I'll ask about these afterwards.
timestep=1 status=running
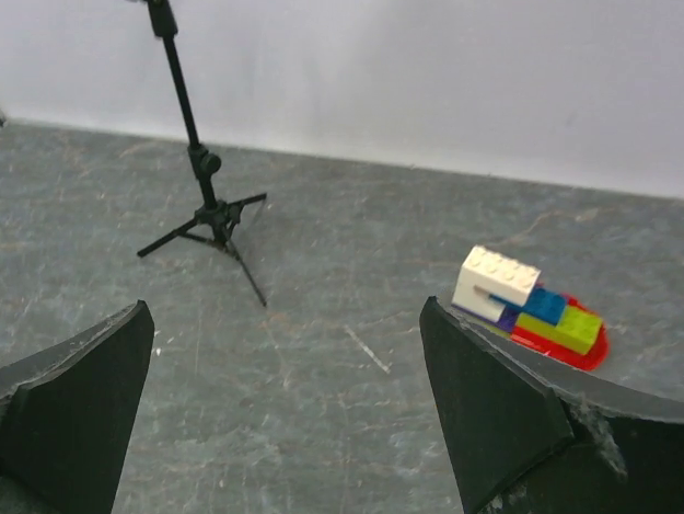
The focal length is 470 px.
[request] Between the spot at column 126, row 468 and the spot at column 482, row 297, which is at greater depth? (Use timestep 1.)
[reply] spot at column 482, row 297
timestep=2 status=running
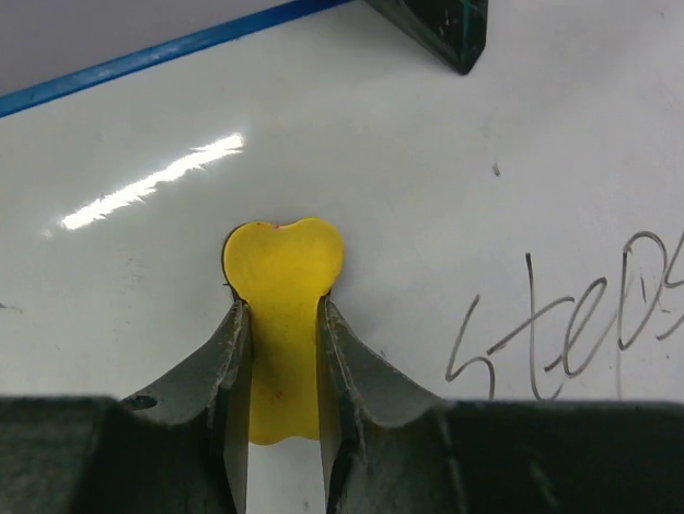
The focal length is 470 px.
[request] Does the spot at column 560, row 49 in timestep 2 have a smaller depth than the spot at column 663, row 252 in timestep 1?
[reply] Yep.
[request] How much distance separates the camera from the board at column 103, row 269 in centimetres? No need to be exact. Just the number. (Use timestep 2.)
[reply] 14
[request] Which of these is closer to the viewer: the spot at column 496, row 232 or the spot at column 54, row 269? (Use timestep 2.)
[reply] spot at column 54, row 269
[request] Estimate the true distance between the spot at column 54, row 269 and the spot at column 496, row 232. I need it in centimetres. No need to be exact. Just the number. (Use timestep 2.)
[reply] 15
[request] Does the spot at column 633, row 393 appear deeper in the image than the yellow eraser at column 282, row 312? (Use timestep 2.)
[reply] Yep.
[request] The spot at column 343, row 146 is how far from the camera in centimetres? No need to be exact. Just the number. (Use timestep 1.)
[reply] 72
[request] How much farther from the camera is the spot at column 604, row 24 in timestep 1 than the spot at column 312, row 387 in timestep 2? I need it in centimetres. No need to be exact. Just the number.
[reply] 40
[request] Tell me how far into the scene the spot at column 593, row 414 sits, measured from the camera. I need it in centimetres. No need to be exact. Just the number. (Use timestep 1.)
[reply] 7
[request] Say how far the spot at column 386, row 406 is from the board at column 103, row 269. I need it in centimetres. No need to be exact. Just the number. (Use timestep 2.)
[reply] 11
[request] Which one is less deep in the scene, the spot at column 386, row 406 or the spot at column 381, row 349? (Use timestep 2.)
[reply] spot at column 386, row 406
